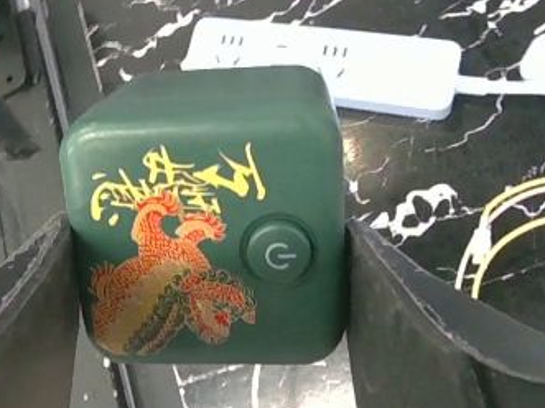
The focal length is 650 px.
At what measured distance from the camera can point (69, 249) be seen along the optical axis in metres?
0.13

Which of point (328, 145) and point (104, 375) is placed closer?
point (328, 145)

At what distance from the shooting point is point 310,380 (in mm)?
398

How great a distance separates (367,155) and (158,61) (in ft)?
0.56

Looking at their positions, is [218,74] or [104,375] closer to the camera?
[218,74]

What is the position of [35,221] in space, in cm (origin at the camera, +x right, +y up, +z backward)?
(-17.2, -1.3, -46.0)

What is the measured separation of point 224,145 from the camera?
4.81 inches

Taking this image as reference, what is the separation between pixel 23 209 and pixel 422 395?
0.43m

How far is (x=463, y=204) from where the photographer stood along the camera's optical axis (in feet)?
1.29

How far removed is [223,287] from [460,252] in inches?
11.13

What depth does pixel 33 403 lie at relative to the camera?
99 millimetres

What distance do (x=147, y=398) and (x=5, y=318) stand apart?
0.36 meters

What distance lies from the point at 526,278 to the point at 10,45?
0.41 meters

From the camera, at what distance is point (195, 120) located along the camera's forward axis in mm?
122

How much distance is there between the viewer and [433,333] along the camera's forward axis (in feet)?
0.28

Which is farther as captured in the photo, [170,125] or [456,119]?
[456,119]

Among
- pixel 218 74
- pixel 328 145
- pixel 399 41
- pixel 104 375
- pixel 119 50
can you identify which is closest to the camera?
pixel 328 145

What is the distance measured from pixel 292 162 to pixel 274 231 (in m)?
0.01

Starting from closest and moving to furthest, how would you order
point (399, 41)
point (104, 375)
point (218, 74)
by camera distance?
point (218, 74), point (399, 41), point (104, 375)

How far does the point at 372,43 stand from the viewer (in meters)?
0.40

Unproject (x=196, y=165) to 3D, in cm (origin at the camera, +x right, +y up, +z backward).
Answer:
(-1.5, 0.8, -12.4)

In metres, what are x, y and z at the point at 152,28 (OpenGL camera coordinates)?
(-0.090, 0.132, -0.471)

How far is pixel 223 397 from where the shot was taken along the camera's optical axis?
0.41 metres
